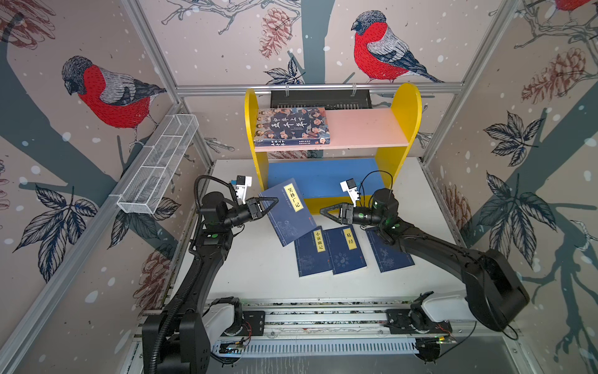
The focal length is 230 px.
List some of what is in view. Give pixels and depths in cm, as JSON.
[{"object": "large illustrated colourful book", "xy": [281, 126], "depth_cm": 72.9}, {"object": "aluminium base rail", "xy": [311, 320], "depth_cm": 76.1}, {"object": "black vent panel", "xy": [352, 100], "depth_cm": 95.3}]
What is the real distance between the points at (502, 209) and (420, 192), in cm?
35.2
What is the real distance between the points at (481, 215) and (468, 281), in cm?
56.1
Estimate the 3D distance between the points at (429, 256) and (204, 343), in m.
0.627
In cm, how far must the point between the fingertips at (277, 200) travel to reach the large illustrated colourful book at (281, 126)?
23.8
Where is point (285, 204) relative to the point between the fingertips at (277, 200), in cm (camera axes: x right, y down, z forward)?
2.7, 1.5, 0.8
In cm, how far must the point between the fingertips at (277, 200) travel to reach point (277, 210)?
3.5
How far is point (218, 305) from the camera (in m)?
0.638
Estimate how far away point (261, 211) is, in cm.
69.0
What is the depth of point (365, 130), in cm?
77.2
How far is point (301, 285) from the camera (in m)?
0.834
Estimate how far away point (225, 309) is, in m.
0.614
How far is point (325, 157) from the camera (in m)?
1.252
